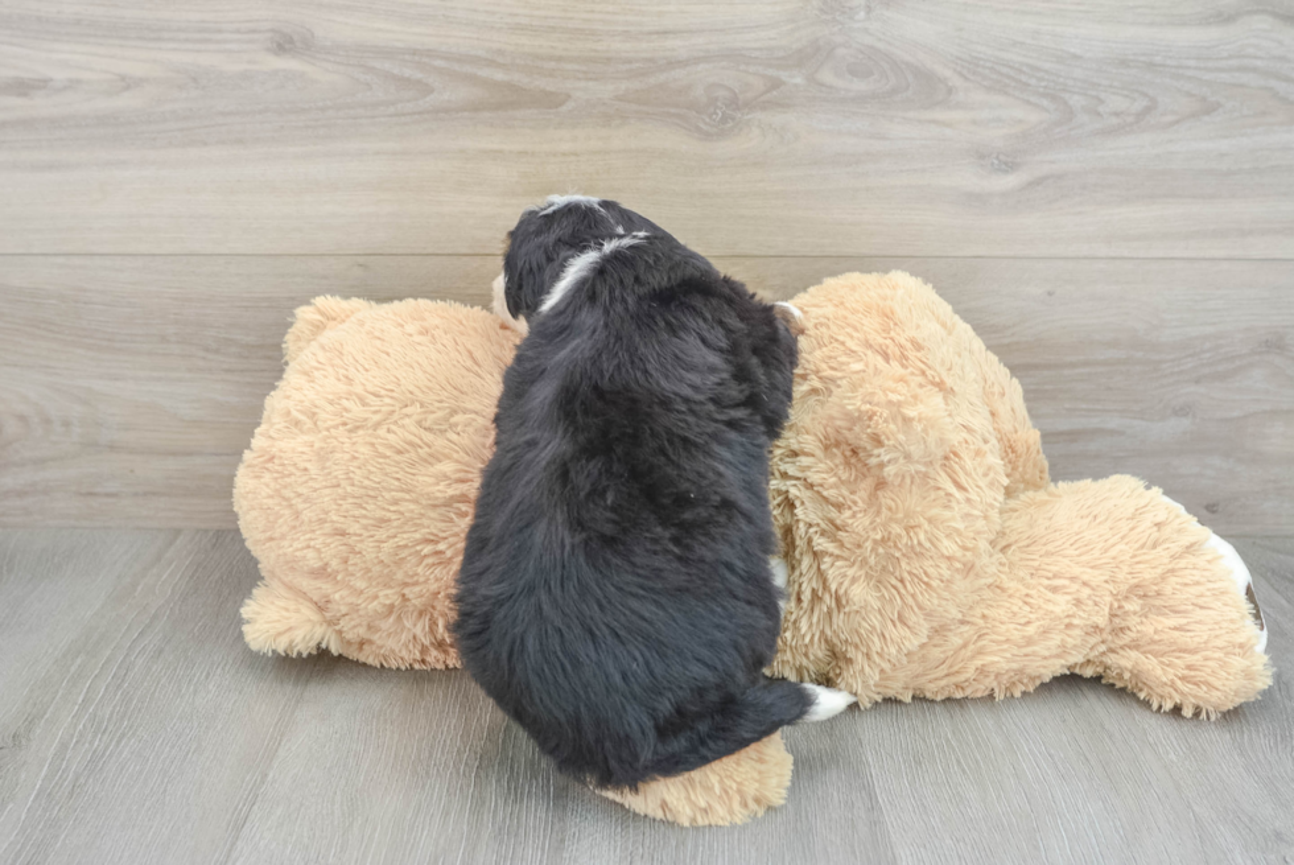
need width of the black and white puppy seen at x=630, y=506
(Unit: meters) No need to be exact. 0.14
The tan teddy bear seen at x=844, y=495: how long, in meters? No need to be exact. 0.56
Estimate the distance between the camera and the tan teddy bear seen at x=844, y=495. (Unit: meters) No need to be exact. 0.61
